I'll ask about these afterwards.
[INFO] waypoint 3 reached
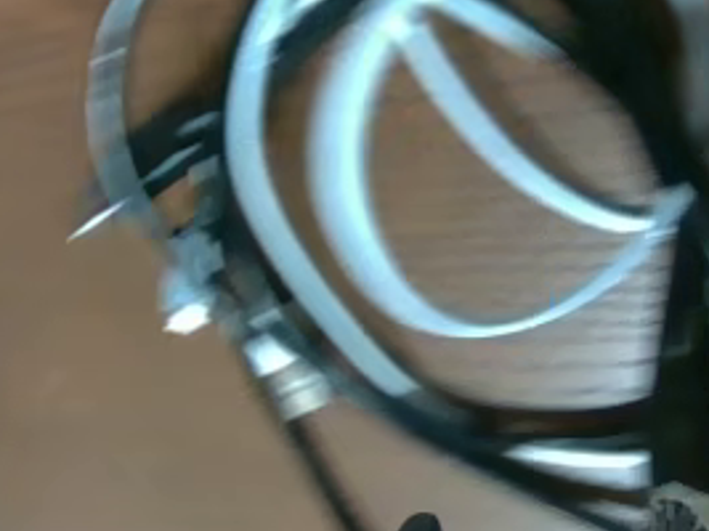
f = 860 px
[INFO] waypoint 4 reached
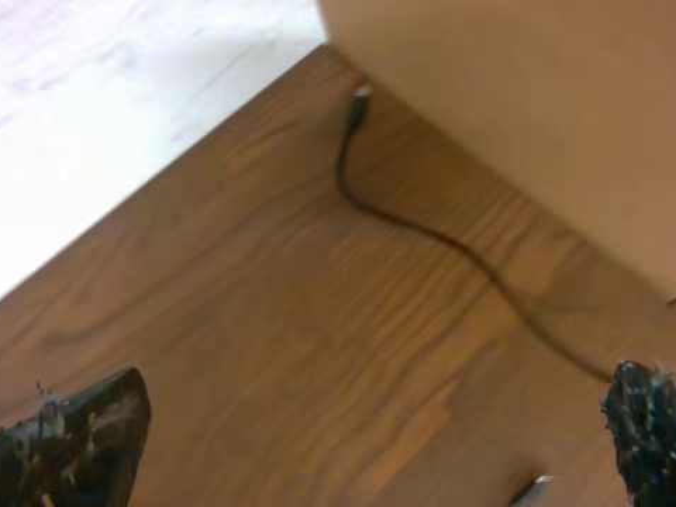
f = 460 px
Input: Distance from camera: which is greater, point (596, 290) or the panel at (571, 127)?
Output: Point (596, 290).
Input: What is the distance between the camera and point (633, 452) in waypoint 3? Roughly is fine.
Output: 17 cm.
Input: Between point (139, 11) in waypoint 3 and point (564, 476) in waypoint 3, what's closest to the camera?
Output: Point (564, 476) in waypoint 3.
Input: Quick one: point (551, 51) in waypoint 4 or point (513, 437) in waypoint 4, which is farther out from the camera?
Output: Point (513, 437) in waypoint 4.
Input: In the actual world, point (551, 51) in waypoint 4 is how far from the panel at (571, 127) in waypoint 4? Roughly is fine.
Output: 6 cm.
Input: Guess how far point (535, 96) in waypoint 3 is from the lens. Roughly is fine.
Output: 16 cm.
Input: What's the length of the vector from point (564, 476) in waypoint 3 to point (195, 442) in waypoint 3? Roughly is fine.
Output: 11 cm.
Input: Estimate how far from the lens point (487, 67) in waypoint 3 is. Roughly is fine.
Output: 16 cm.
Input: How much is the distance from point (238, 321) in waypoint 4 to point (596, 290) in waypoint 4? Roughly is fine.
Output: 29 cm.
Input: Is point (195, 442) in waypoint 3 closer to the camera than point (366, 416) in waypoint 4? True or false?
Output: True.
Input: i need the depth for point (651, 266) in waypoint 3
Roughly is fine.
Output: 15 cm.
